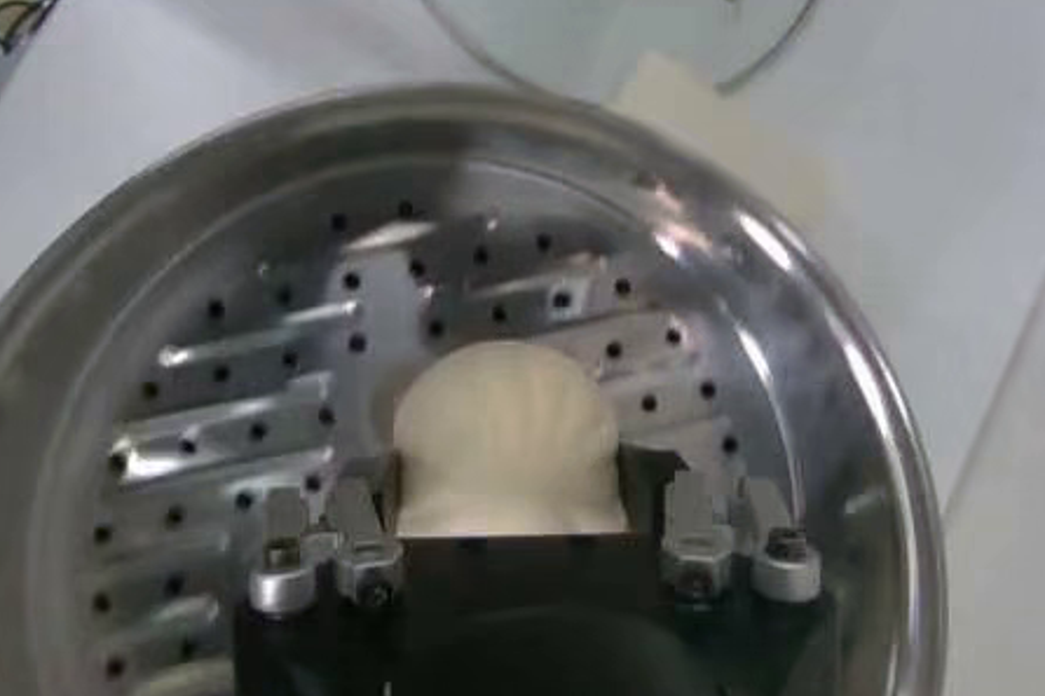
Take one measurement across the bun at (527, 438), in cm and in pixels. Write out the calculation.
Physical size ≈ 6.8 cm
Opposite edges: (395, 441), (617, 436)
Size in the image = √((617 − 395)² + (441 − 436)²) = 222 px
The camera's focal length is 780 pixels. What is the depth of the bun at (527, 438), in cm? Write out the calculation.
Depth = focal length × physical size ÷ size in the image = 780 × 6.8 ÷ 222 = 23.9 cm
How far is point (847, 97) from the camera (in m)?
0.481
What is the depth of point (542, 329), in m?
0.291
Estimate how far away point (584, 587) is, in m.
0.146
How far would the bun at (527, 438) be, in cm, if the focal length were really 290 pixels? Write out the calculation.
Depth = focal length × physical size ÷ size in the image = 290 × 6.8 ÷ 222 = 8.9 cm
